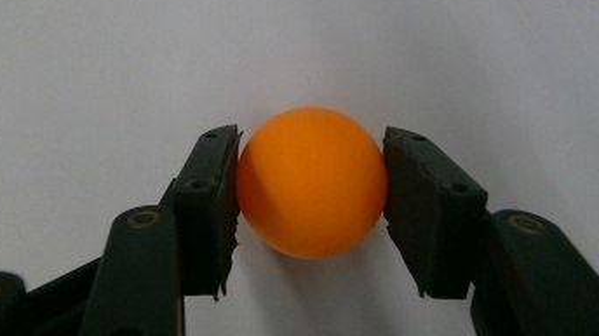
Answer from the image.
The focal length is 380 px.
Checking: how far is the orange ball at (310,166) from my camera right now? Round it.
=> Around 3 in.
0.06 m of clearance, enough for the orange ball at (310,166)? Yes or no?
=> Yes.
